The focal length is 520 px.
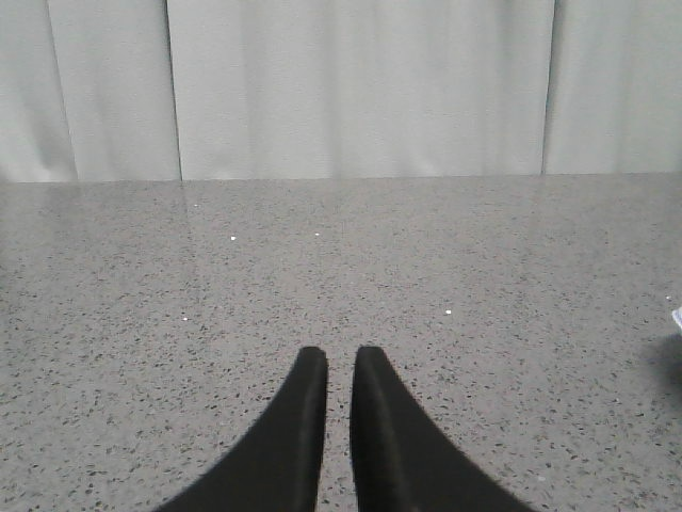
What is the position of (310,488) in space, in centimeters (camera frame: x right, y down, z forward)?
(-0.4, 3.1, 6.6)

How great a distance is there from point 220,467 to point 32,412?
229 millimetres

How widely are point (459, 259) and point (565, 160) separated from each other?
0.311m

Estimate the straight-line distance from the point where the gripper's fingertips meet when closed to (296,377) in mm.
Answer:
24

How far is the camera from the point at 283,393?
0.090 metres

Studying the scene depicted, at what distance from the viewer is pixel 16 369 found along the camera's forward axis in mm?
281

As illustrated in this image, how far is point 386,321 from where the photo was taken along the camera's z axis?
32.4 centimetres

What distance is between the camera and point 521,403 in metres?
0.253

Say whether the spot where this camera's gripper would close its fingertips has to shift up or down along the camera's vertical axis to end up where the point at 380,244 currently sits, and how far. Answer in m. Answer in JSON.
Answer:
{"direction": "up", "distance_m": 0.025}

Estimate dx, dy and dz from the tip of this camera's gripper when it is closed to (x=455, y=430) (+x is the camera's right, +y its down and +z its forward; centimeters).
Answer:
(5.1, 5.4, 11.9)

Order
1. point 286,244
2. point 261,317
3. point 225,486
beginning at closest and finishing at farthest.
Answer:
point 225,486
point 261,317
point 286,244

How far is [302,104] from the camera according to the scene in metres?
0.600

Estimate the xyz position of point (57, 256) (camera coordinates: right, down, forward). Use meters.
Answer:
(-0.226, 0.017, 0.421)

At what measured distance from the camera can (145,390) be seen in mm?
264

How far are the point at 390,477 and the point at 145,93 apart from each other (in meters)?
0.593

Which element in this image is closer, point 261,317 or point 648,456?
point 648,456

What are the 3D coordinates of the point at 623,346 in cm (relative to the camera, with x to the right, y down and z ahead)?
(15.8, 6.2, 29.7)

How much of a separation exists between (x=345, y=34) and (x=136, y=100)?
244mm

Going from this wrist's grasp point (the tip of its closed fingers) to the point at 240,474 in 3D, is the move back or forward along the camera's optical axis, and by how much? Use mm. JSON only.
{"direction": "back", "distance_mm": 49}

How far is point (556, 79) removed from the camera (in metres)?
0.605

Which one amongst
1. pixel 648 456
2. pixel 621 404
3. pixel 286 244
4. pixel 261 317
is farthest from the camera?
pixel 286 244

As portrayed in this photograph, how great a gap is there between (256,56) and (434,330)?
392mm

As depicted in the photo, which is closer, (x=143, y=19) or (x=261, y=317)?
(x=261, y=317)

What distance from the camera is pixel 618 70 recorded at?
23.96 inches

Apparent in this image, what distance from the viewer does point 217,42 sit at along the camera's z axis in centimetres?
56.8

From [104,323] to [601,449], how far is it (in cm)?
27.6

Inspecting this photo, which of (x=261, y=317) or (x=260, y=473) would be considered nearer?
(x=260, y=473)
